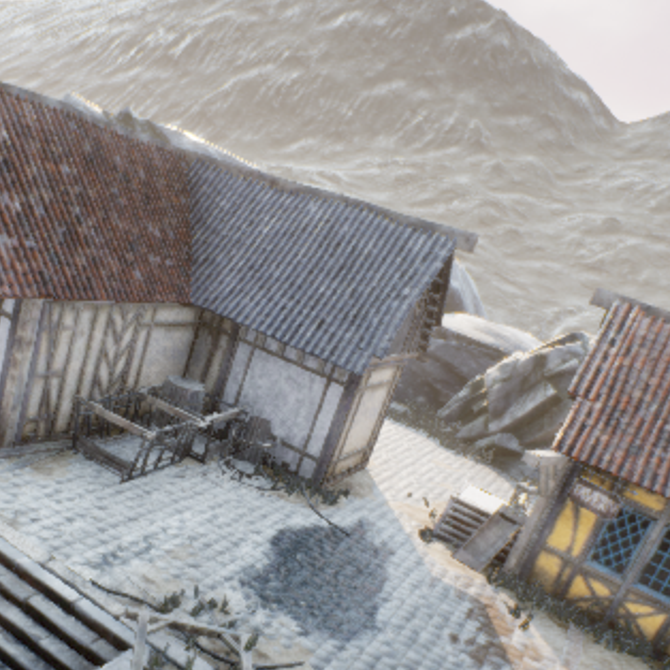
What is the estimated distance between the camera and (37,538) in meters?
9.30

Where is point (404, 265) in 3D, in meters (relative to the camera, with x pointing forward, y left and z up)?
(15.08, -1.39, 1.37)

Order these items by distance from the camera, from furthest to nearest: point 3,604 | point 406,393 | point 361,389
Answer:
1. point 406,393
2. point 361,389
3. point 3,604

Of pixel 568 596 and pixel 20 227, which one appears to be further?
pixel 568 596

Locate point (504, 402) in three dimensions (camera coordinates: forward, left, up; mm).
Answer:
(23071, -5423, -2318)

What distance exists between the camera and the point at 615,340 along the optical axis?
47.1 feet

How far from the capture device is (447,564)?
13.6m

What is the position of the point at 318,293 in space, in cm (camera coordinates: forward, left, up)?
(1486, 40, 82)

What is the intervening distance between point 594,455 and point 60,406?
9.94 meters

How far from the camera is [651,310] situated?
14.7 meters

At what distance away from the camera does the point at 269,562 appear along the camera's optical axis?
437 inches

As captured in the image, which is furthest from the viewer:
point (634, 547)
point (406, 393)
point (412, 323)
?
point (406, 393)

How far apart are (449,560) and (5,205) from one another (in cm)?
1066

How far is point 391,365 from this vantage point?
16100 mm

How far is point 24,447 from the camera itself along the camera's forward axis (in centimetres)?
1177

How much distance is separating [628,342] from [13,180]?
11.9 m

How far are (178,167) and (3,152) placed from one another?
5.86 meters

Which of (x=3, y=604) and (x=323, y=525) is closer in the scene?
(x=3, y=604)

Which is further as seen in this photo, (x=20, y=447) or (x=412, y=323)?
(x=412, y=323)

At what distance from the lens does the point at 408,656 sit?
32.4 ft

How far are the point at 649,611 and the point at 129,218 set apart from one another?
12.7 metres

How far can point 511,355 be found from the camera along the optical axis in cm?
2724

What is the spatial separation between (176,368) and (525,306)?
45920 mm
